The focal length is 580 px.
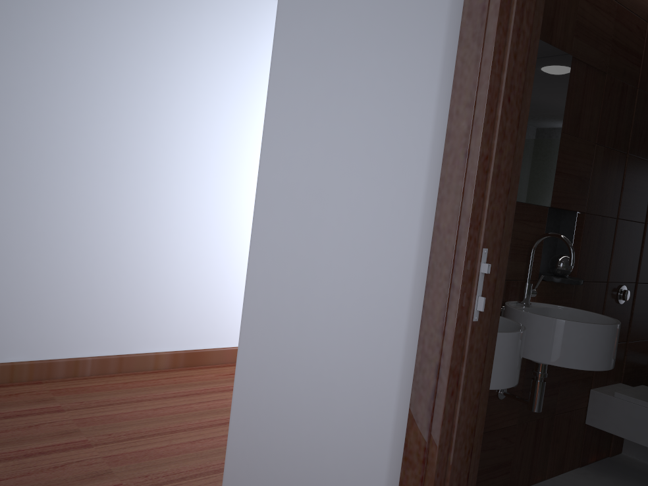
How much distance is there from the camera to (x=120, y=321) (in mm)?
3503

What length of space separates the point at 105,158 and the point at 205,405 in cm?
150

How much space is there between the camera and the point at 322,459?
142 centimetres

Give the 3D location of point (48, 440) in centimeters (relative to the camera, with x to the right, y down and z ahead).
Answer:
(-120, 86, 253)

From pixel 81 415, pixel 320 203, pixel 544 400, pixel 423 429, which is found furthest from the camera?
pixel 81 415

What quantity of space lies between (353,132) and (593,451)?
2.51 m

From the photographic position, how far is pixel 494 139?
3.49 feet

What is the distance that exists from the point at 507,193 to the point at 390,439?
1.87 feet

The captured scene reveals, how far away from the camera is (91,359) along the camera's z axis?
134 inches

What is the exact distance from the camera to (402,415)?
48.3 inches

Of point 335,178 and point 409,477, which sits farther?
point 335,178

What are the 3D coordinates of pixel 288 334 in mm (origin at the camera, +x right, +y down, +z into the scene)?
(-94, 242, 1552)

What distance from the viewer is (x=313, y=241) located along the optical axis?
149 cm

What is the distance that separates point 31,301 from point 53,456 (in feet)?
3.53

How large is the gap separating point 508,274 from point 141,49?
2410 mm

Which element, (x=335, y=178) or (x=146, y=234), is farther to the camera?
(x=146, y=234)

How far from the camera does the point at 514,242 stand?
236 centimetres

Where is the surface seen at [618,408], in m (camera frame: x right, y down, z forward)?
(1.42, 0.80, 2.82)

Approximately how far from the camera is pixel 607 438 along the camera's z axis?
3125 mm

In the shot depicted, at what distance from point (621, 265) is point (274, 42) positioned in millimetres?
2201

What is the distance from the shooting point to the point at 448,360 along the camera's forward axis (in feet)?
3.55

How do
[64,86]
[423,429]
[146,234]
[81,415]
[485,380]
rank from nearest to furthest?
[423,429] → [485,380] → [81,415] → [64,86] → [146,234]

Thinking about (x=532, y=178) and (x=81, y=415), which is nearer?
(x=532, y=178)
